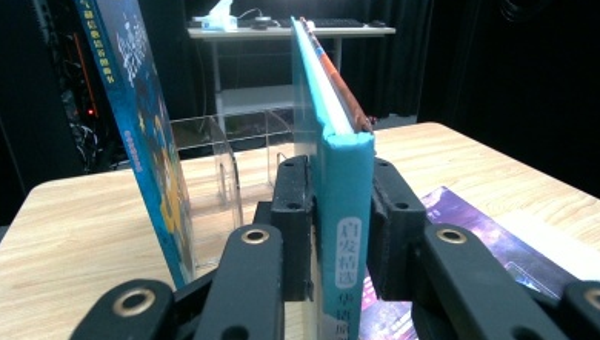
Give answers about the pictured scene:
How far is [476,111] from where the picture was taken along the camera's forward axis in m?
1.58

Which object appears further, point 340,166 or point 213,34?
point 213,34

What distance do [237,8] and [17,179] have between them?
4.384ft

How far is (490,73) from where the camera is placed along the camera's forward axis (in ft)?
4.85

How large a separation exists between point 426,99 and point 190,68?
1.14m

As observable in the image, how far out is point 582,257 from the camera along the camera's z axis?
13.54 inches

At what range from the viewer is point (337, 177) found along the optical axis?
0.07m

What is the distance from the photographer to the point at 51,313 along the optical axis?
320 millimetres

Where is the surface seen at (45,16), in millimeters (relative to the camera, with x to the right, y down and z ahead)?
(-1203, -727, 1558)

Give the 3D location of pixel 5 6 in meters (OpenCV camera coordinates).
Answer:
(-0.987, -0.547, 1.109)

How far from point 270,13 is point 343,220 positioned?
6.980 feet

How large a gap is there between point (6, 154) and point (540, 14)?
2.00 meters

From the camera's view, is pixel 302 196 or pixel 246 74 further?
pixel 246 74

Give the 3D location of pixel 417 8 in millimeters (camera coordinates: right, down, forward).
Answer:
(865, -1189, 2427)

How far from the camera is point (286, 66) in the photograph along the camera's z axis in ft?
6.78

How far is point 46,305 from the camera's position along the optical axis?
328mm

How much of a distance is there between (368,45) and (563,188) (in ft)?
6.85

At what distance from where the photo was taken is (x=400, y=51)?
2.53m

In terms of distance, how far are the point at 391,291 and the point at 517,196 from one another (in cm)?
53.3

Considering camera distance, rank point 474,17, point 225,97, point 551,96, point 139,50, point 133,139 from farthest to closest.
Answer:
point 225,97, point 474,17, point 551,96, point 139,50, point 133,139

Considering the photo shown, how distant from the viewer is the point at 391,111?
2.76m

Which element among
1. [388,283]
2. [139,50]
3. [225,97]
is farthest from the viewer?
[225,97]
